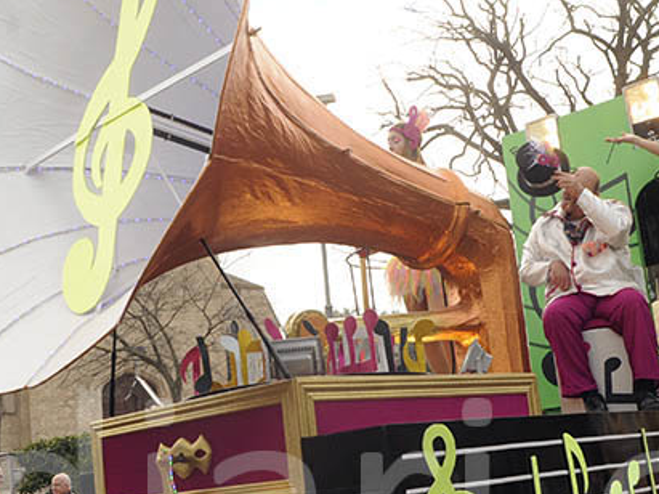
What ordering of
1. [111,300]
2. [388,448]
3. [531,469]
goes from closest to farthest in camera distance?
1. [388,448]
2. [531,469]
3. [111,300]

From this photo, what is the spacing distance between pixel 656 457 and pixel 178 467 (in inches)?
75.9

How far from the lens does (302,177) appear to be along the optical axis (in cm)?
444

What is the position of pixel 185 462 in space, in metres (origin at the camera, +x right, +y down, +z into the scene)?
(-0.56, 0.84, 3.93)

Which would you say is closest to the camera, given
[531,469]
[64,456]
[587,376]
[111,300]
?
[531,469]

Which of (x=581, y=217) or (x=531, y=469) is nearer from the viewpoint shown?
(x=531, y=469)

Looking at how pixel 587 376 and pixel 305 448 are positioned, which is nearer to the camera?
pixel 305 448

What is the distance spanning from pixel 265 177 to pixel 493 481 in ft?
5.33

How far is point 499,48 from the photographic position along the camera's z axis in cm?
2002

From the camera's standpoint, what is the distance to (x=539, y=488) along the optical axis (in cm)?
347

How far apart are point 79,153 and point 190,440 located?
4.32ft

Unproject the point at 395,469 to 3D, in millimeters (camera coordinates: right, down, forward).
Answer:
(189, 642, 2928)

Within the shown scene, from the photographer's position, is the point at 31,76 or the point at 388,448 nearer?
the point at 388,448

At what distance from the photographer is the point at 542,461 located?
351 cm

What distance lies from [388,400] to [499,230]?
5.69 ft

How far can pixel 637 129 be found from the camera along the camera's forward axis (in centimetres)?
705

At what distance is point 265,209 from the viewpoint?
444 cm

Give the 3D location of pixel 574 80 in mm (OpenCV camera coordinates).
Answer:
(4738, -3214, 19660)

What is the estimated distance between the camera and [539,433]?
140 inches

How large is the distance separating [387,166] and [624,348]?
148 cm

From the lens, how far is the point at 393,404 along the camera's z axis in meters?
3.89

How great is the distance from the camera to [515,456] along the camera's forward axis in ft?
11.2

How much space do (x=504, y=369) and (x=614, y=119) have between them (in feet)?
9.16
